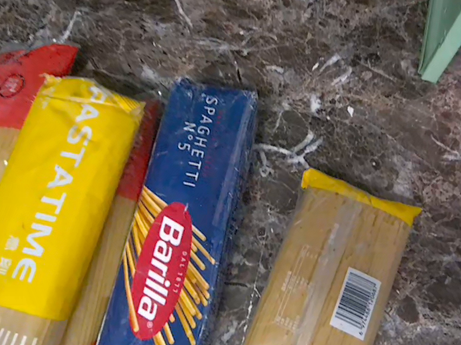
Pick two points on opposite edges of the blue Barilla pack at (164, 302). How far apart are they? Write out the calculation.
Actual size ≈ 6.4 cm
Opposite edges: (115, 290), (212, 314)
Size in pixels = √((212 − 115)² + (314 − 290)²) = 100 px
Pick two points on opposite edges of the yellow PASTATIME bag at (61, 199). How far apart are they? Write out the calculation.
Actual size ≈ 7.3 cm
Opposite edges: (3, 179), (106, 216)
Size in pixels = √((106 − 3)² + (216 − 179)²) = 109 px
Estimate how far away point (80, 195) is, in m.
0.266
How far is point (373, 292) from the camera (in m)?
0.288
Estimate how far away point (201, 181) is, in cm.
29.9
